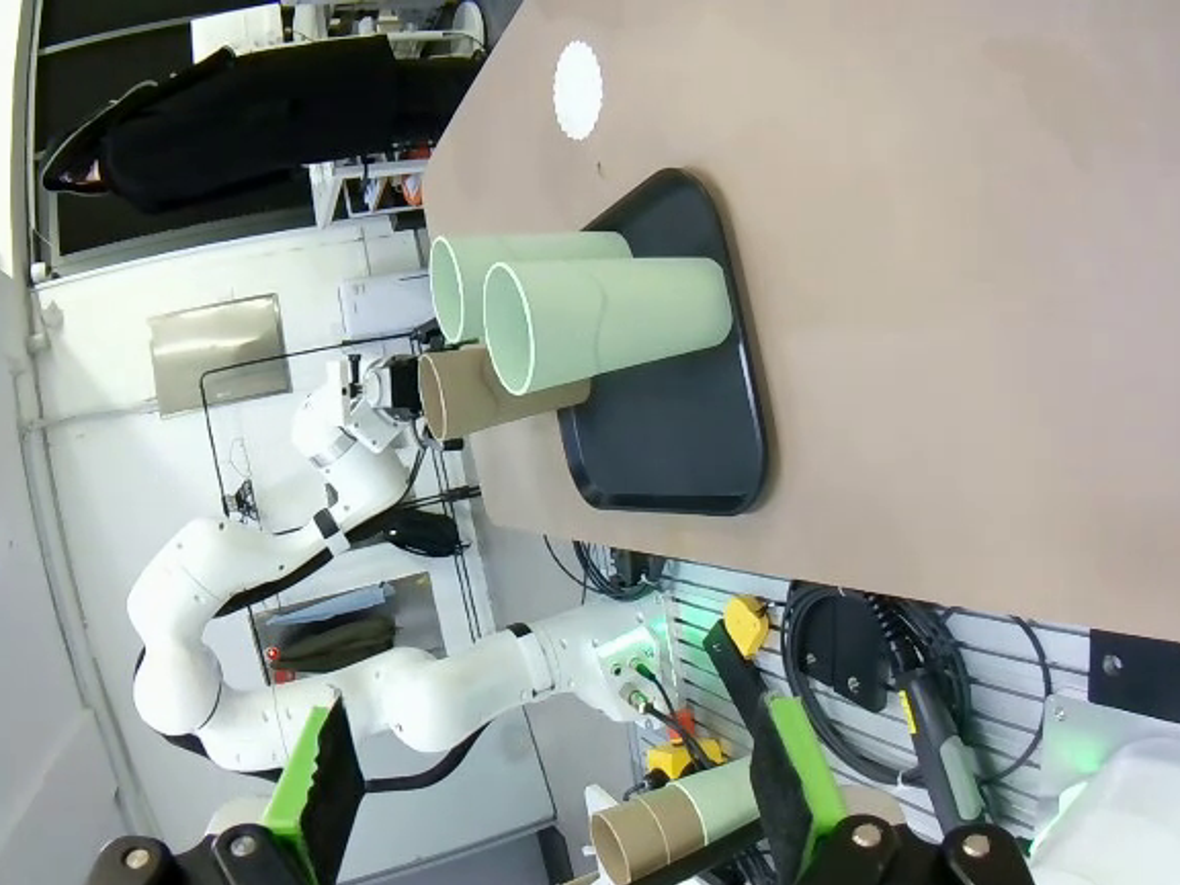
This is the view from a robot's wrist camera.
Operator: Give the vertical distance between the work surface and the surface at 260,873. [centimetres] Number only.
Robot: 34.2
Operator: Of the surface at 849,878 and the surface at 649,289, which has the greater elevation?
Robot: surface at 849,878
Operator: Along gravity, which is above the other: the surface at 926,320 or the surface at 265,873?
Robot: surface at 265,873
